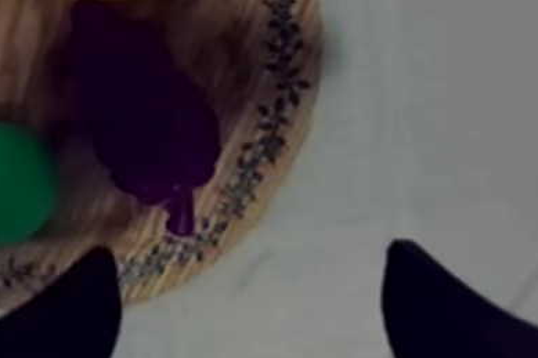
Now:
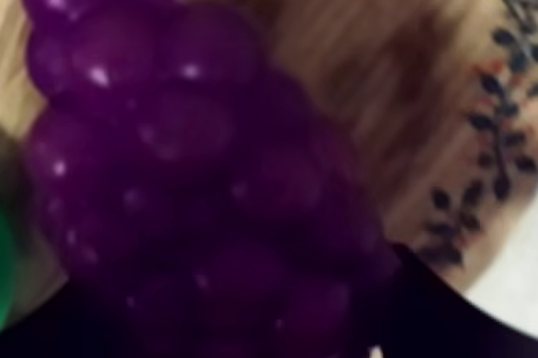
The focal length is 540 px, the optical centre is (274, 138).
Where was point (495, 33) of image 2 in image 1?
[269, 22]
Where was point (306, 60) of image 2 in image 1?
[182, 51]
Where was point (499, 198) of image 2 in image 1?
[293, 103]
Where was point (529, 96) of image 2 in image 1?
[293, 48]
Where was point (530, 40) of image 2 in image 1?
[287, 22]
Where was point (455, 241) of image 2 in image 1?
[276, 131]
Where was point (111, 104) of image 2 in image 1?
[109, 65]
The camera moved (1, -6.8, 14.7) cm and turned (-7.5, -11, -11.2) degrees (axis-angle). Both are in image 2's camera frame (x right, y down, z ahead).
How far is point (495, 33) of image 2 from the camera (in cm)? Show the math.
Same point in image 1: (269, 22)
Lens distortion: too large to triangulate
Estimated depth ≈ 13.0 cm
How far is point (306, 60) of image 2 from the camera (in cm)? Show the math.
Same point in image 1: (182, 51)
Lens distortion: small
Corrected for the turn = (182, 51) rotated by (7.5, 11, 11.2) degrees = (311, -28)
Disparity in y = -28 - 60 = -88 px
Pixels from centre = -28 - 138 = -166 px
Depth = (focal length × move down - pixels from centre × move ahead) / disparity = (540 × (-6.8) - (-166) × 14.7) / (-88) = (-3672 - (-2440.2)) / (-88) = -1231.8 / (-88) = 14.0 cm
